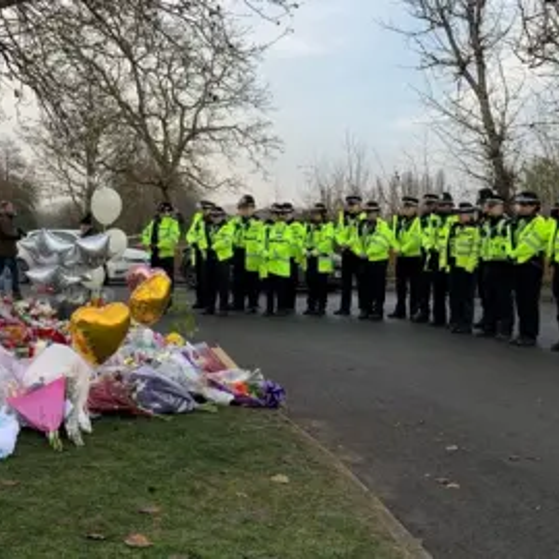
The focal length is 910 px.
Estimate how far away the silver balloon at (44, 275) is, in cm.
860.2
